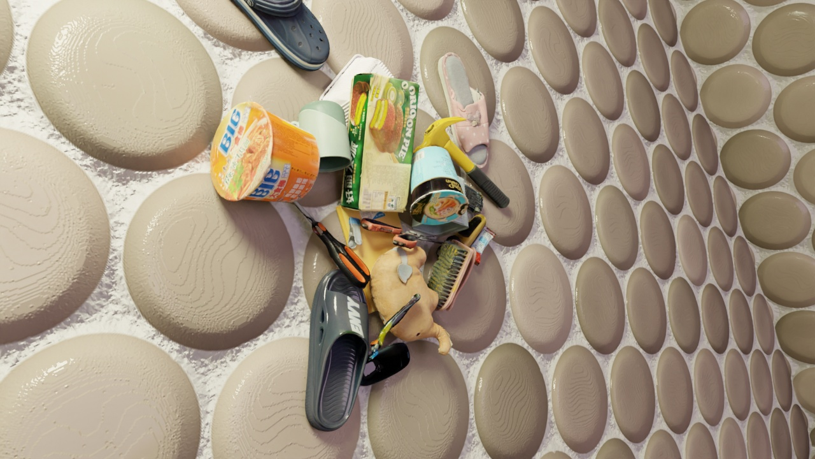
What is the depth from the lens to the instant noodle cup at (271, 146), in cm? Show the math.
Edges: (210, 154), (319, 155)
Physical size across the line of sight: about 16.9 cm
Apparent size = sqrt((319 - 210)^2 + (155 - 154)^2) = 109 px
Focal length: about 580 px
Depth = focal length * physical size / apparent size = 580 * 16.9 / 109 = 89.9 cm
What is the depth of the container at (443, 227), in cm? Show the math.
Edges: (413, 231), (466, 184)
Physical size across the line of sight: about 14.3 cm
Apparent size = sqrt((466 - 413)^2 + (231 - 184)^2) = 71 px
Depth = focal length * physical size / apparent size = 580 * 14.3 / 71 = 116.8 cm
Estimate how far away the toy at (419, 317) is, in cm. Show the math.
Edges: (413, 247), (445, 354)
Physical size across the line of sight: about 20.7 cm
Apparent size = sqrt((445 - 413)^2 + (354 - 247)^2) = 112 px
Depth = focal length * physical size / apparent size = 580 * 20.7 / 112 = 107.2 cm
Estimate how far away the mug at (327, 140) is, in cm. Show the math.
Edges: (317, 100), (331, 172)
Physical size across the line of sight: about 12.6 cm
Apparent size = sqrt((331 - 317)^2 + (172 - 100)^2) = 73 px
Depth = focal length * physical size / apparent size = 580 * 12.6 / 73 = 100.1 cm
